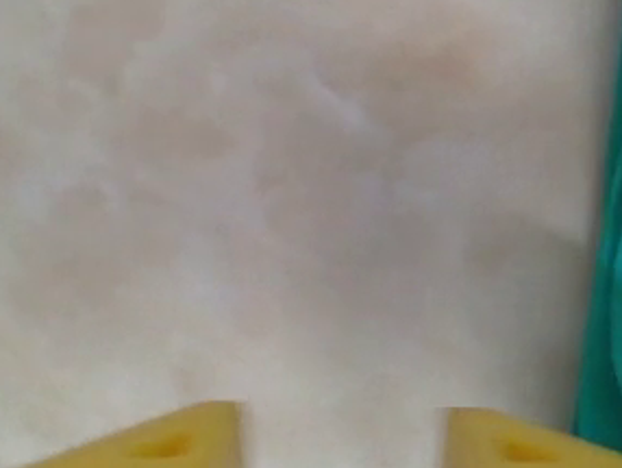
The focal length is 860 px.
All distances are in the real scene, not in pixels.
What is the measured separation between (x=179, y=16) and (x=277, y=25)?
0.064ft

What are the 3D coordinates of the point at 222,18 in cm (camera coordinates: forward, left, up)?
(16.6, 1.7, 4.2)

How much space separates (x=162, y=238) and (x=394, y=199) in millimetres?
45

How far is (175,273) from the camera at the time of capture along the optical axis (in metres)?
0.165

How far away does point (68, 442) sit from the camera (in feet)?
0.544

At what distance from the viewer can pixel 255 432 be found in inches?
6.46

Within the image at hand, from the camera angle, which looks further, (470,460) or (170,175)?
(170,175)

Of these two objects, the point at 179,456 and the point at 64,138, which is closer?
the point at 179,456

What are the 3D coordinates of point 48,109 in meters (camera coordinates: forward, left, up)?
(0.167, 0.051, 0.024)

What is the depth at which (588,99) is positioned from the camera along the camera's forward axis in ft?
0.532

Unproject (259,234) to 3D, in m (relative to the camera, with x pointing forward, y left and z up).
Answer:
(0.165, 0.010, 0.000)

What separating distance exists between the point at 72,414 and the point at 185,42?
74 mm

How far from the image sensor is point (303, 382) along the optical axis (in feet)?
0.538

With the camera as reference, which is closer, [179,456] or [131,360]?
[179,456]

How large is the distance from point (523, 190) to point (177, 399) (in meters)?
0.076

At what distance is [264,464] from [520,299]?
0.186 feet

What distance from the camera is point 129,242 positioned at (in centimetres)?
16.6

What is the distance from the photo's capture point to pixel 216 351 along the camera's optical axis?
0.165 meters

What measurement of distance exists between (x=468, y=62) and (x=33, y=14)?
8.6 cm

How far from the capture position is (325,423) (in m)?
0.163

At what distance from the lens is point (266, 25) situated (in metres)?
0.165
